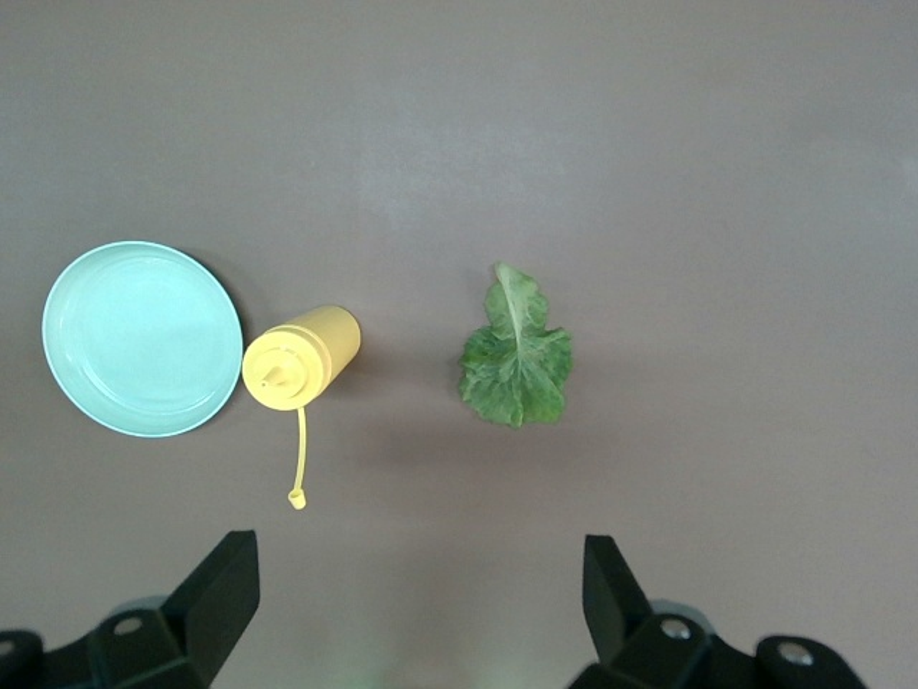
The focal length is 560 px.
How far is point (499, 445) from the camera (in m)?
0.599
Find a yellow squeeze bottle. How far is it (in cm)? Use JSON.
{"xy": [301, 355], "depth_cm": 41.1}
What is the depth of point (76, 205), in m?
0.549
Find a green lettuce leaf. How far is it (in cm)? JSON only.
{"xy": [514, 362], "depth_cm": 56.2}
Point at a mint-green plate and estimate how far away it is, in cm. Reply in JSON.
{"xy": [141, 333], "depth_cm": 56.5}
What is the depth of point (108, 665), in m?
0.096
